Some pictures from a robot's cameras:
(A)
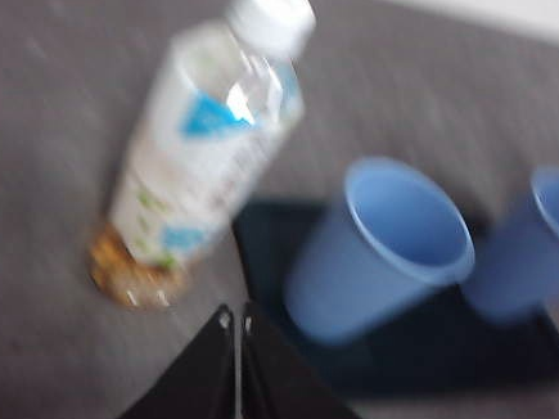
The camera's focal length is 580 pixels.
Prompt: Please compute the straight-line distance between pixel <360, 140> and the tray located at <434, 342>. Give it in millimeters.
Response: 208 mm

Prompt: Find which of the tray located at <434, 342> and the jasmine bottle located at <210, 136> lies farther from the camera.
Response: the tray

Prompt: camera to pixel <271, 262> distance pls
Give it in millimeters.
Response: 416 mm

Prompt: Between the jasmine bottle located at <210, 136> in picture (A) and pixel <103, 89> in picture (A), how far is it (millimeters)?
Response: 243 mm

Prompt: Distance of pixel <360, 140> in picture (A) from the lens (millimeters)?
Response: 563 mm

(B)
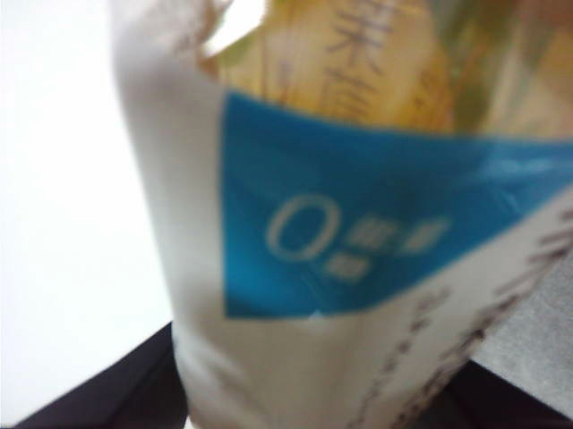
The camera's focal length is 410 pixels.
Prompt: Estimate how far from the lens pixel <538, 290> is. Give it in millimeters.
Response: 251 mm

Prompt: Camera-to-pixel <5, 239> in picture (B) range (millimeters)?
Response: 445 mm

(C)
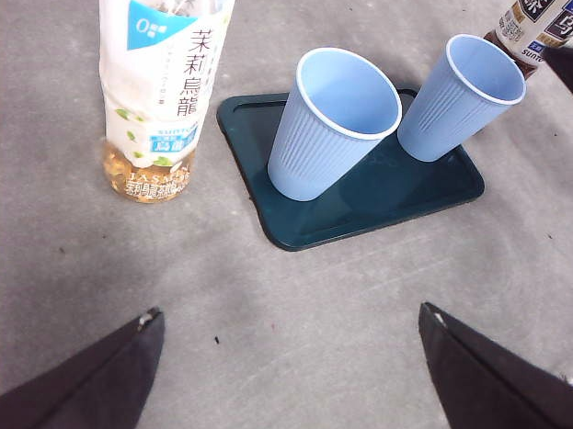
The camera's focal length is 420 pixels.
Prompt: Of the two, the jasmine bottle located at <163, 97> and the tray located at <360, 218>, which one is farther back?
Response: the tray

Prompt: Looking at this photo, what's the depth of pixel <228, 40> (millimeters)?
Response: 441 mm

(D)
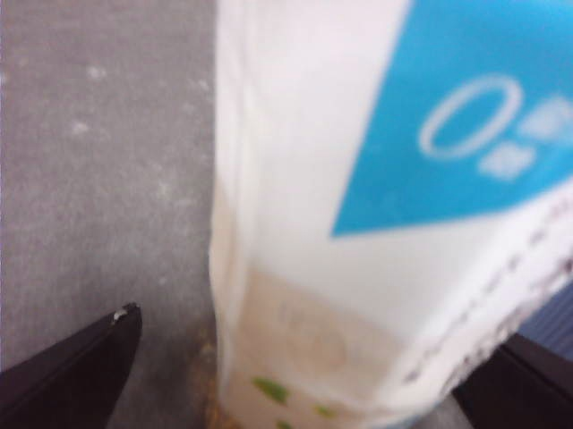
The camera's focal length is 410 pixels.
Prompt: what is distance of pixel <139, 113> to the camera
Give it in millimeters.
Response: 289 mm

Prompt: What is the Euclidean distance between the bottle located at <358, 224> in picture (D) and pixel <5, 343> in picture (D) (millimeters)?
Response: 183 mm

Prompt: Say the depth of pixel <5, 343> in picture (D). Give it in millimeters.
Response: 170 mm

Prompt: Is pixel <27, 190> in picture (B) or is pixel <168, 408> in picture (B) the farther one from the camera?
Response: pixel <27, 190> in picture (B)

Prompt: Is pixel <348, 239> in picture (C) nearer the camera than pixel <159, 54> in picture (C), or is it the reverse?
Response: pixel <159, 54> in picture (C)

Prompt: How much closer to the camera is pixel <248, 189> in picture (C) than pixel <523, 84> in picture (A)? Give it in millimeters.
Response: 448 mm

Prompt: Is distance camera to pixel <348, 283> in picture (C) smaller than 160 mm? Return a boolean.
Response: false

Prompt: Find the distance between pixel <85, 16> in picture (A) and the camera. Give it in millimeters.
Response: 500 mm

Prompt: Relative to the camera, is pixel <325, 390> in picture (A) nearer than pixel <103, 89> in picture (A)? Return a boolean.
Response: true

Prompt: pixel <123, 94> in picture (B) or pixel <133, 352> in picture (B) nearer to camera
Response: pixel <133, 352> in picture (B)

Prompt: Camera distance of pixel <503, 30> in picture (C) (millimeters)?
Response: 435 mm

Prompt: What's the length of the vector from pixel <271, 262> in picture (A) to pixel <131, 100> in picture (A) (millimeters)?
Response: 175 mm

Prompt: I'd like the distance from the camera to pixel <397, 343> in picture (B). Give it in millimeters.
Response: 100 mm

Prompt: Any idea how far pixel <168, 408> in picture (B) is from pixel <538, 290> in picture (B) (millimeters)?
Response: 239 mm

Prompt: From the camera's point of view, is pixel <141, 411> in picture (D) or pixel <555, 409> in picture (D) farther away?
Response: pixel <141, 411> in picture (D)

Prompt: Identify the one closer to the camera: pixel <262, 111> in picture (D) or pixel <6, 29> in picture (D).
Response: pixel <262, 111> in picture (D)

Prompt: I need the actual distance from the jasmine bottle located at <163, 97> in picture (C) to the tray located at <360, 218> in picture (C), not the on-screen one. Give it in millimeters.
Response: 215 mm

